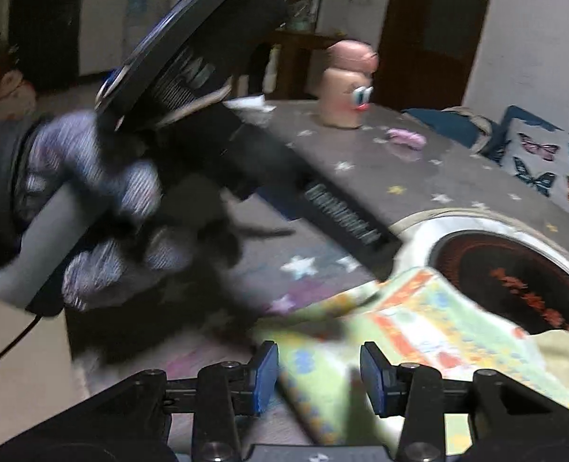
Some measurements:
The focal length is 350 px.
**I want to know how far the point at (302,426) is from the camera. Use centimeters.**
about 15.6 cm

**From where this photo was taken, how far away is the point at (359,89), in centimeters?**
about 53.7 cm

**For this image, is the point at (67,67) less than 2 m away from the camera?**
nope

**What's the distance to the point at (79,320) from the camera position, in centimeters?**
about 19.9 cm

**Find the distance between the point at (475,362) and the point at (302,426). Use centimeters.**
about 11.1 cm

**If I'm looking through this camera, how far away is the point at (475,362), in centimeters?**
about 17.8 cm

